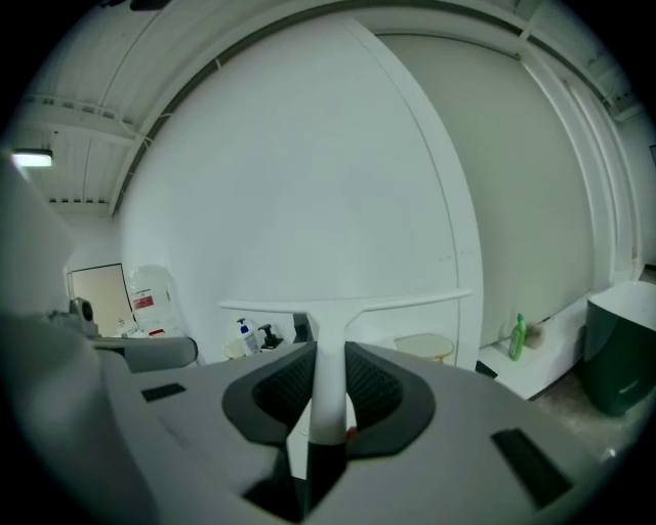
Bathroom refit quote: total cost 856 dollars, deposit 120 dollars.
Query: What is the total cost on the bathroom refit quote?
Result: 856 dollars
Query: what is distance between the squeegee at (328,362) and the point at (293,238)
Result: 44 cm
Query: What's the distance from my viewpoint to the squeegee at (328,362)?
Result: 10 cm
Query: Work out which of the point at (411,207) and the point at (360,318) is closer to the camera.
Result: The point at (411,207)
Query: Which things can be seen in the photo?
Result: A white T-shaped tool, a gripper, a green bottle, some pump bottles, a dark green tub, a mirror and a ceiling light.
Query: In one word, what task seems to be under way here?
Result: Cleaning
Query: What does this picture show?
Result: A fisheye view from a gripper holding a white T-shaped tool up against a smooth white wall or panel, with bottles and a dark green tub nearby.
